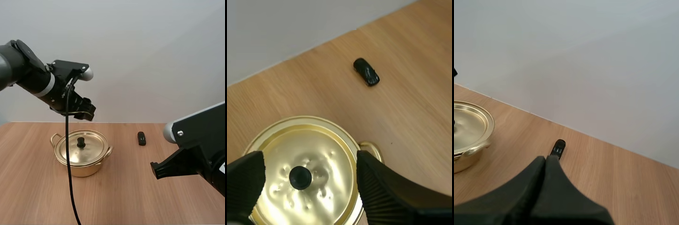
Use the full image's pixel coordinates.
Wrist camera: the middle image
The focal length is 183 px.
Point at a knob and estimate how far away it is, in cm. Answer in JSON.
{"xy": [300, 177], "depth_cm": 20.6}
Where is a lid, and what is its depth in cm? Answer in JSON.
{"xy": [322, 154], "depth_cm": 24.3}
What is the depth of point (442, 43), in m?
0.439
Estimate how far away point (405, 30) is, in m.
0.451
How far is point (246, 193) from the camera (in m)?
0.095
